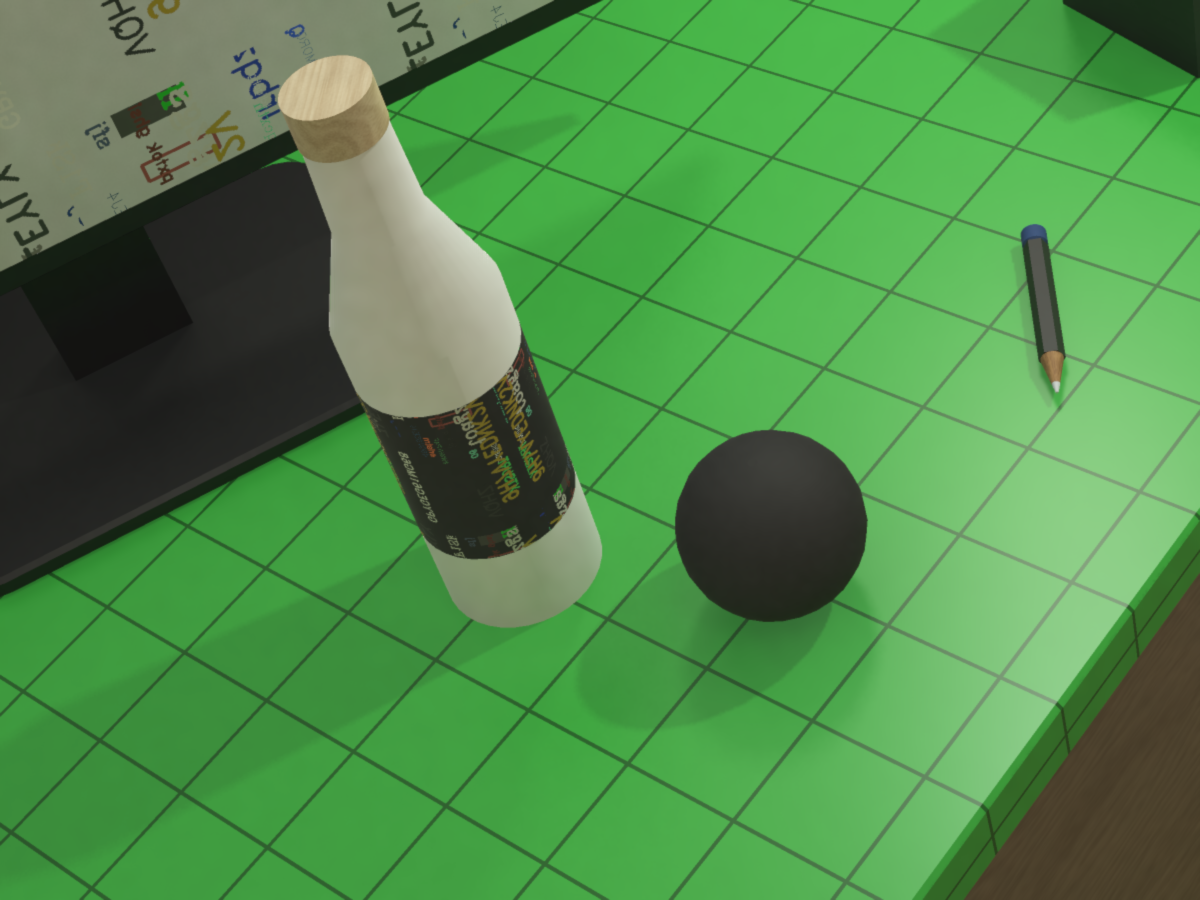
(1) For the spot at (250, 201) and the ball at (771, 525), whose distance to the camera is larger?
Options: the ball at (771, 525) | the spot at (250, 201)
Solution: the spot at (250, 201)
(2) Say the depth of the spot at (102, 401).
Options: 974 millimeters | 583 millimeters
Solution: 974 millimeters
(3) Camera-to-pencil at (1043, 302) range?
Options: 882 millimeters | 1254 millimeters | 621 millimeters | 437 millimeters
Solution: 882 millimeters
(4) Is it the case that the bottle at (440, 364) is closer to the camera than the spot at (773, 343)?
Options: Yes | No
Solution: Yes
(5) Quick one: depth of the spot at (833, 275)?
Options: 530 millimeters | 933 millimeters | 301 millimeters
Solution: 933 millimeters
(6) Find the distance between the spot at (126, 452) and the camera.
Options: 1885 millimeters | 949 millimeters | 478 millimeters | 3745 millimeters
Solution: 949 millimeters
